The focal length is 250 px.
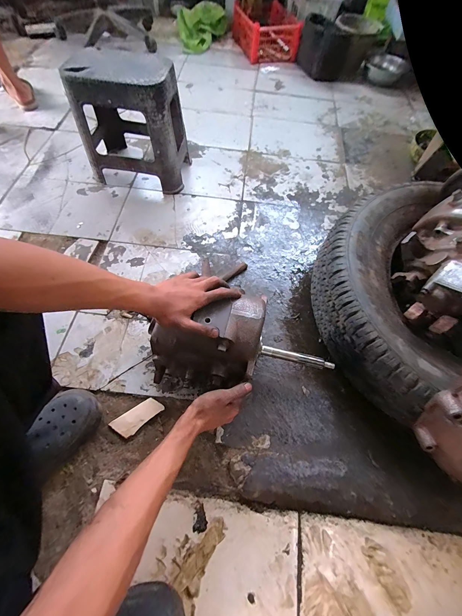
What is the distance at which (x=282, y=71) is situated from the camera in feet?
4.525

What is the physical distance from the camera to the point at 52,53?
51.73 inches

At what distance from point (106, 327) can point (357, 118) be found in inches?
55.65

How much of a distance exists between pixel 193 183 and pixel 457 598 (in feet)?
3.995

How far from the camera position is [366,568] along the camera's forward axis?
0.463 metres

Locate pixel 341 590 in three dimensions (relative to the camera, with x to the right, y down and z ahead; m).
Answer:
(0.200, 0.512, 0.449)

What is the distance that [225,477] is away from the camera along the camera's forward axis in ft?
1.670

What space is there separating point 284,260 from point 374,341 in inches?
15.08

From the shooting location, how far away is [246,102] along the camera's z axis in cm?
121.4

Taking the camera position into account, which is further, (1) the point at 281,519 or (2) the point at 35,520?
(1) the point at 281,519

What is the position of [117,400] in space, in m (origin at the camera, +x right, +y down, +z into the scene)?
(-0.262, 0.214, 0.574)

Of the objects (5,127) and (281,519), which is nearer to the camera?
(281,519)

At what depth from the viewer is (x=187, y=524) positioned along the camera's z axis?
0.478 meters

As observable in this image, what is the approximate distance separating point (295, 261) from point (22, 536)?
2.632 ft

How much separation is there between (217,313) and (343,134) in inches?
45.63

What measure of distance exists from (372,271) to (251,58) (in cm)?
150.1

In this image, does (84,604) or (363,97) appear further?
(363,97)

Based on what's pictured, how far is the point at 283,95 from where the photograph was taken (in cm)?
127.3

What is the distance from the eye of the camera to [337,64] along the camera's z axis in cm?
127.9

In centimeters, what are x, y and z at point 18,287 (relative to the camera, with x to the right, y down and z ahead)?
(-19.7, -1.9, 23.2)

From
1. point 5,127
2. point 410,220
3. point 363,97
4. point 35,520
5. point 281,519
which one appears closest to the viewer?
point 35,520

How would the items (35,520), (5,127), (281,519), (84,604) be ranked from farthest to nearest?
1. (5,127)
2. (281,519)
3. (35,520)
4. (84,604)

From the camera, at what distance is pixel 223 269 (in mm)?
762
